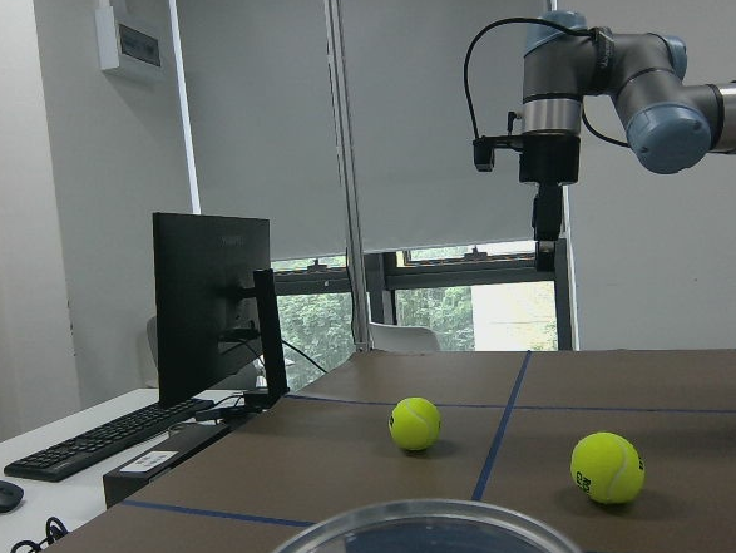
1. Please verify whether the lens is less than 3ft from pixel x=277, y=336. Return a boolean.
false
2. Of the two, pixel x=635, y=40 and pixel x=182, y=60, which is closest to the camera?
pixel x=635, y=40
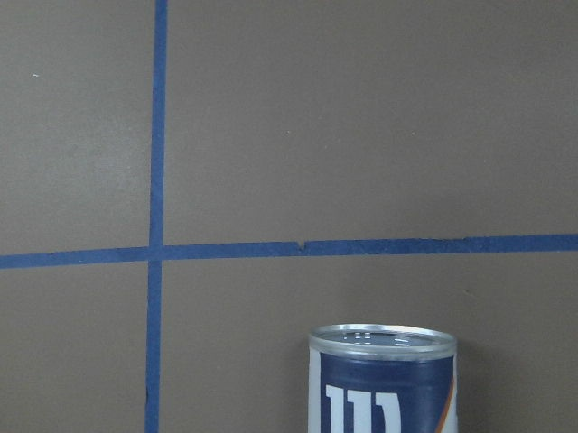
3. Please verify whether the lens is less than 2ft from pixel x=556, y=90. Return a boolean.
true
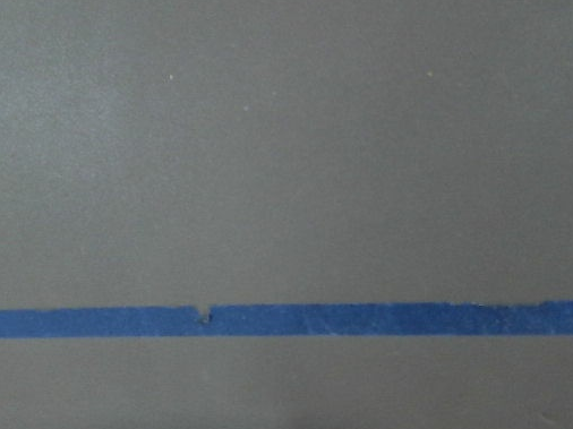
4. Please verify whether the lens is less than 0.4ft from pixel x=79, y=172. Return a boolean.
false
